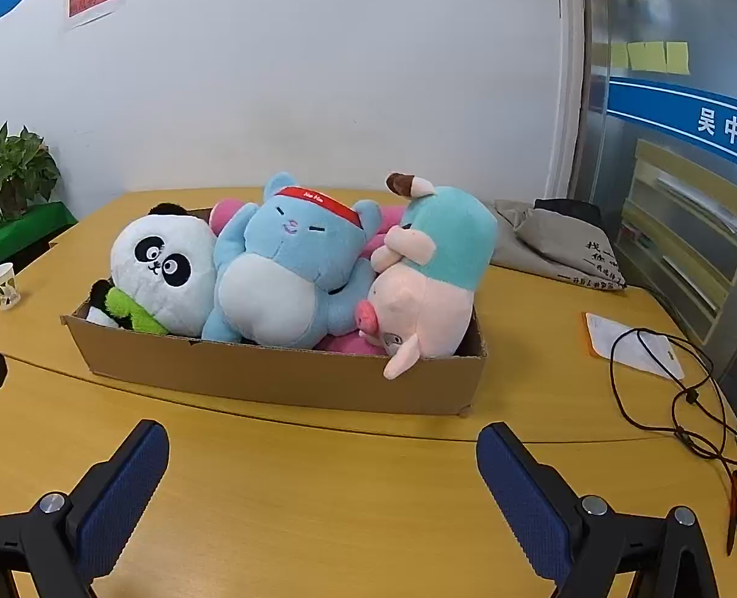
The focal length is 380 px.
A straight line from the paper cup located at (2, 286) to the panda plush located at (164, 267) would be 42.4 centimetres long.
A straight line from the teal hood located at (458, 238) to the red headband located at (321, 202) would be 13.2 centimetres long.
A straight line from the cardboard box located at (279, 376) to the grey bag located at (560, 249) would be 58.1 centimetres long.
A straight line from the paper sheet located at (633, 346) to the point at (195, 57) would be 117.7 centimetres long.
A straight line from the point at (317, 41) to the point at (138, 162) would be 65.9 centimetres long.
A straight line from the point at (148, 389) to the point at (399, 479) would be 27.9 centimetres long.
